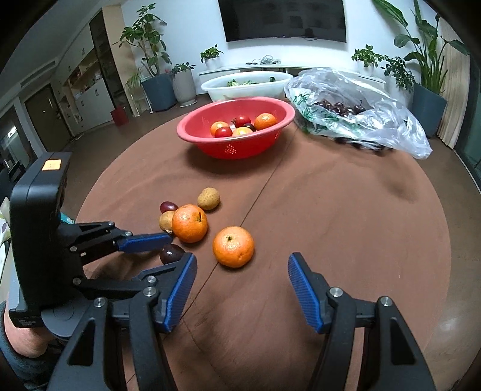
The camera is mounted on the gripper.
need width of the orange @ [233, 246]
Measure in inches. 1.5 inches
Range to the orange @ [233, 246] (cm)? 15.4 centimeters
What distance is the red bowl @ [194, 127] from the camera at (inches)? 12.0 inches
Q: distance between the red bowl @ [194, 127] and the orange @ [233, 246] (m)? 0.248 meters
